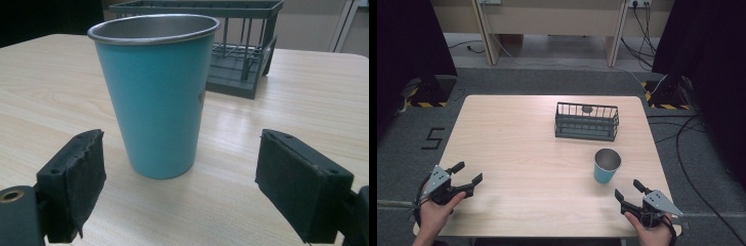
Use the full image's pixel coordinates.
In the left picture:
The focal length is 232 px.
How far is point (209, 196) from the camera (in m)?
0.17
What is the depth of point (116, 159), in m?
0.21
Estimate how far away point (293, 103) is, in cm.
28.2
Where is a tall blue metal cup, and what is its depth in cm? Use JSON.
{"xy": [160, 96], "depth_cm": 13.9}
